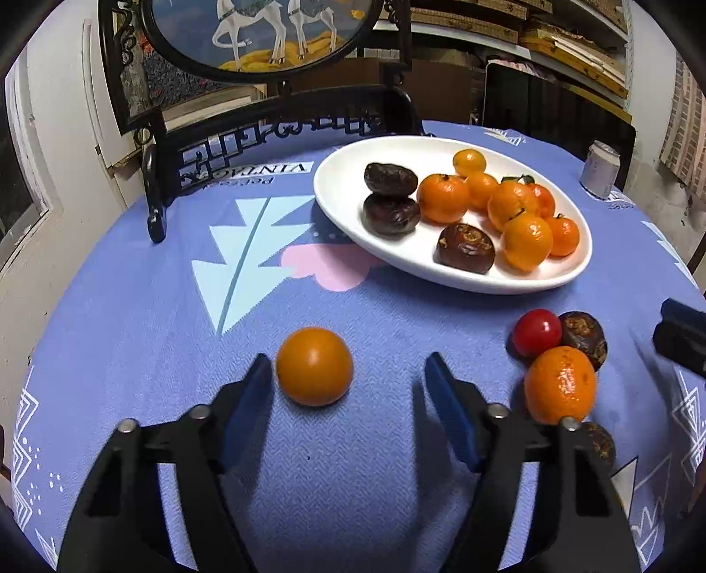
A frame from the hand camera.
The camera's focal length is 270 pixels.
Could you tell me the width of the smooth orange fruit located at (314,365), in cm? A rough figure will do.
3
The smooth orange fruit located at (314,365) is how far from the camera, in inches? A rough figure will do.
4
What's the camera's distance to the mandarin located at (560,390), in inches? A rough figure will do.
4
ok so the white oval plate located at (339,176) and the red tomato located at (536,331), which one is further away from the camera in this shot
white oval plate
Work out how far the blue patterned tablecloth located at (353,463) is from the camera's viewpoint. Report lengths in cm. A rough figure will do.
10
